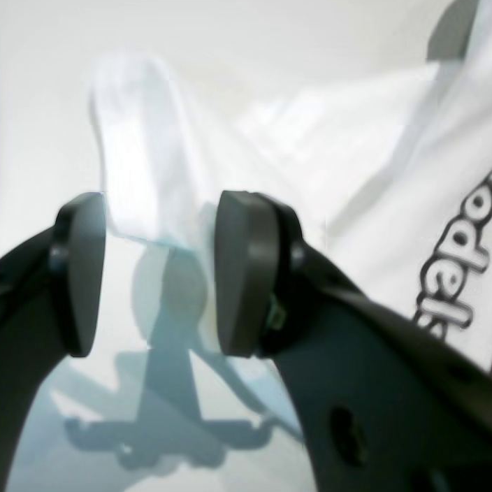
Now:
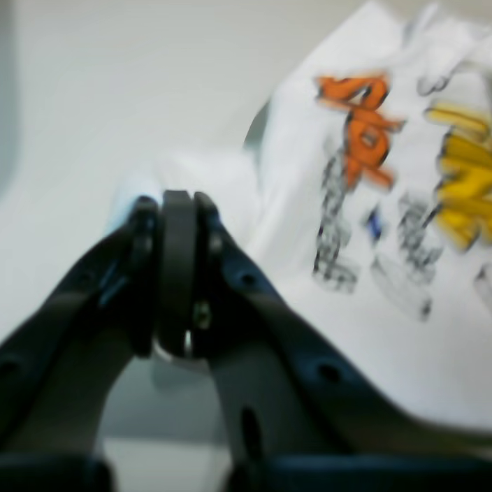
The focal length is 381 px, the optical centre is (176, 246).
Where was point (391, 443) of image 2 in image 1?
on the gripper
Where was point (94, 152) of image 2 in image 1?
[105, 195]
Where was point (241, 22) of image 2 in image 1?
out of view
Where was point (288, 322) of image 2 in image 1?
on the gripper
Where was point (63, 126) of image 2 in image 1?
[56, 150]
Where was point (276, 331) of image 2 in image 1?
on the gripper
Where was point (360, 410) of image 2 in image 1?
on the gripper
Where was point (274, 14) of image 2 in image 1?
out of view
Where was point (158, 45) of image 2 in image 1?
out of view
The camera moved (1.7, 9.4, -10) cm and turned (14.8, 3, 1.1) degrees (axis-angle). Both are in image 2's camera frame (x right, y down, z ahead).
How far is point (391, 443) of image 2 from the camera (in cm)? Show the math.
In image 1: it moves with the camera, so can't triangulate
Depth ~ 5.0 cm
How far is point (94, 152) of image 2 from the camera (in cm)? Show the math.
In image 1: (105, 195)
Lens distortion: small
Corrected for the turn = (105, 195) rotated by (-14.8, -3, -1.1) degrees = (84, 296)
Shift in y = 296 - 152 = 144 px
Pixels from centre = 296 - 246 = 50 px
Depth = (focal length * move down - pixels from centre * move ahead) / shift = (381 * 9.4 - 50 * (-10)) / 144 = (3581.4 - (-500)) / 144 = 4081.4 / 144 = 28.3 cm
